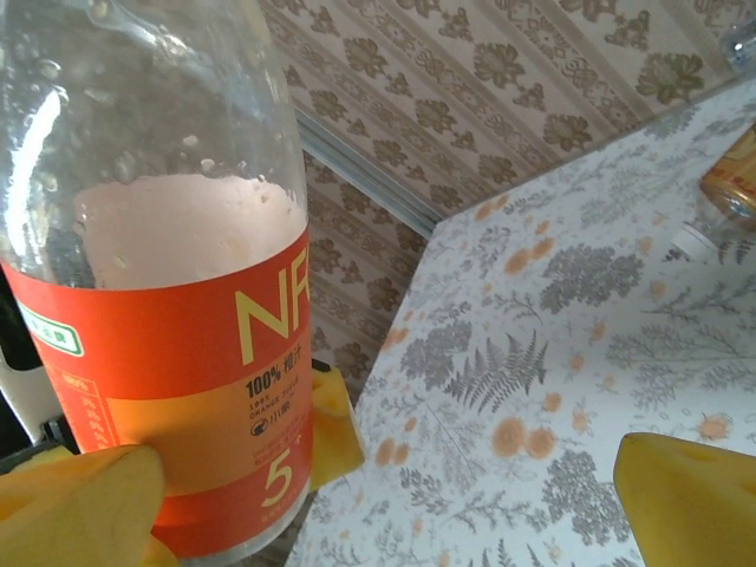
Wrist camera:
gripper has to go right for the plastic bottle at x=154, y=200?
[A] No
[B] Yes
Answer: A
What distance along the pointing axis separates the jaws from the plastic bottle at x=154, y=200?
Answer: 0.2 in
